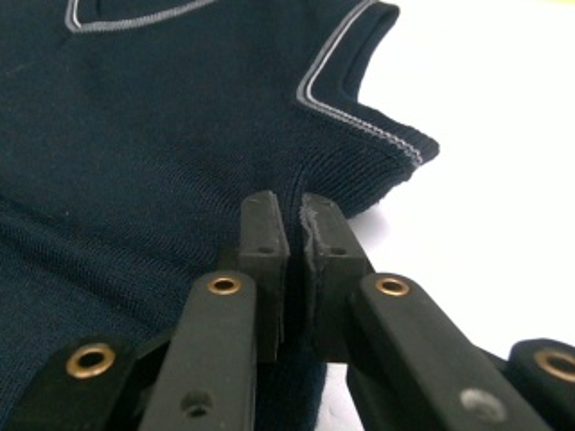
How far into the scene is the surface at (160, 85), counting from the camera (millimeters)? Just the number.
204
Distance of the surface at (421, 69) from the lens (millimeters)? Just the number.
254
Say how far the surface at (302, 78) is from the surface at (293, 142). Report lengths in millimeters. Just the number.
42
Depth-wise, the surface at (302, 78) or the surface at (338, 342): which comes first?
surface at (338, 342)
